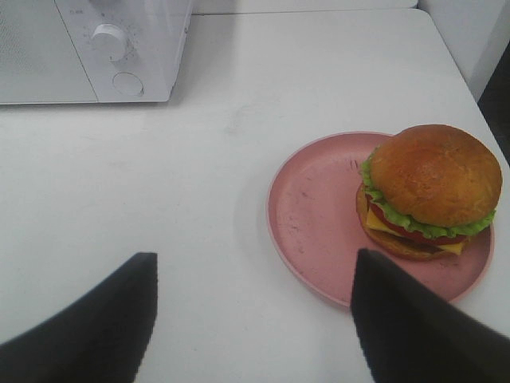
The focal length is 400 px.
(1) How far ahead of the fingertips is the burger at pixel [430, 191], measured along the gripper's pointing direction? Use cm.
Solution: Approx. 18.0 cm
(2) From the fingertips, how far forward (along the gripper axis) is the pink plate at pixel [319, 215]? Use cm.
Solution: Approx. 26.3 cm
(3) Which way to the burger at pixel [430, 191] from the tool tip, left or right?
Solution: Right
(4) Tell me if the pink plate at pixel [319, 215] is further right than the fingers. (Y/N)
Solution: Y
